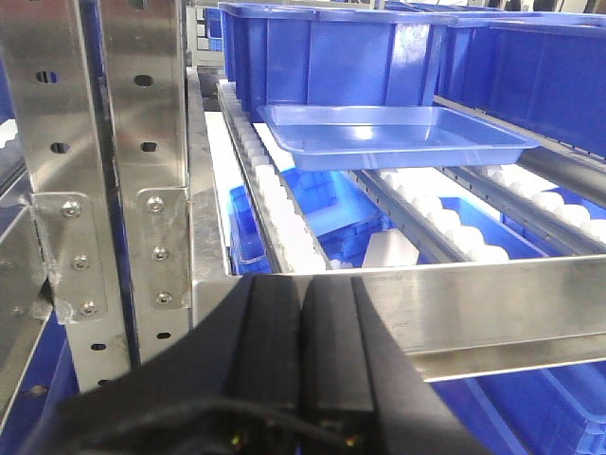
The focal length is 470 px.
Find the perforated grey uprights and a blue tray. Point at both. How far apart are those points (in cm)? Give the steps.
Perforated grey uprights: pixel (80, 175), depth ~ 32.3 cm
Blue tray: pixel (393, 137), depth ~ 65.6 cm
Gap across the image ~ 29.4 cm
Depth gap = 65.6 - 32.3 = 33.3 cm
Distance = sqrt(gap across the image**2 + depth gap**2) = sqrt(29.4**2 + 33.3**2) = 44.4 cm
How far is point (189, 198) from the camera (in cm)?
35.9
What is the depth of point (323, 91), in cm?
74.0
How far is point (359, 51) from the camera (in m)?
0.727
